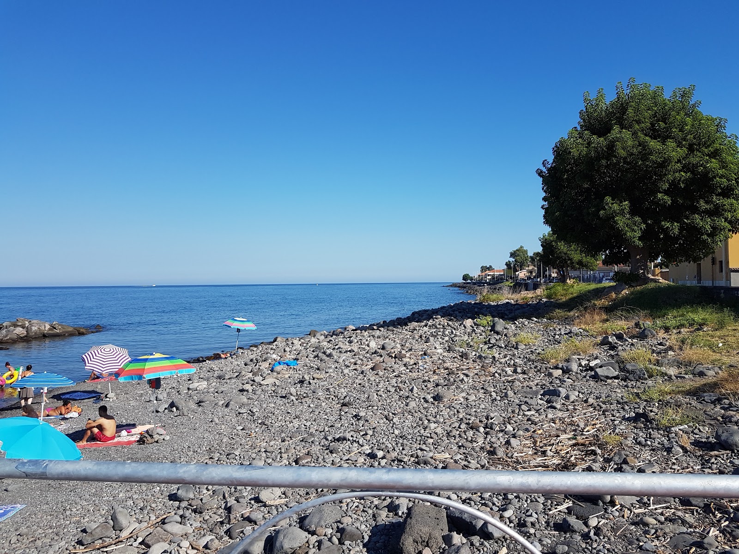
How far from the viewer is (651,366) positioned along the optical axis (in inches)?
378

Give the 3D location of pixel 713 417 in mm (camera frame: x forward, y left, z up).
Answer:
(6633, -4720, -1931)

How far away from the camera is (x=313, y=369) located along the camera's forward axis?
13.8 meters

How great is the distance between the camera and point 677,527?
4285 millimetres

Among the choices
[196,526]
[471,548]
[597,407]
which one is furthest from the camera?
[597,407]

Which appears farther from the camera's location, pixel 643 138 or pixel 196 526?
pixel 643 138

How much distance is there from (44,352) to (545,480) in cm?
3378

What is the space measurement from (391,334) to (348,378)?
5895 millimetres

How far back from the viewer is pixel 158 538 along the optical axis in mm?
5012

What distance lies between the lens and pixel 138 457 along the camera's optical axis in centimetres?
812

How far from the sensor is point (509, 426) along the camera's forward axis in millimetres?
7422

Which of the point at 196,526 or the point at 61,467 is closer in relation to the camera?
the point at 61,467

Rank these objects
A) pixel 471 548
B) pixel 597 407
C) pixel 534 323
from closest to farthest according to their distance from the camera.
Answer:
pixel 471 548 → pixel 597 407 → pixel 534 323

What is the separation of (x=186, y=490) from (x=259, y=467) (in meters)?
5.27

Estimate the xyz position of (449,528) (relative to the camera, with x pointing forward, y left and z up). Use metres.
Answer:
(4.58, -0.76, -2.38)

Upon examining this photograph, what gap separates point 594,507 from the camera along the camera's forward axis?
4711mm

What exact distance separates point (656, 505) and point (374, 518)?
8.98 feet

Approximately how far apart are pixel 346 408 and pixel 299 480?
8.30 meters

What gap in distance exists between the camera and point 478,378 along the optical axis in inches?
424

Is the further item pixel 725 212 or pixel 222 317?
pixel 222 317

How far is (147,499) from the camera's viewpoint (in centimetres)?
595

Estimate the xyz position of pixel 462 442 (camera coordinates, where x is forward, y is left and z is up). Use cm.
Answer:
(700, -135, -241)

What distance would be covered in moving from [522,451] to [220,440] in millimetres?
5107
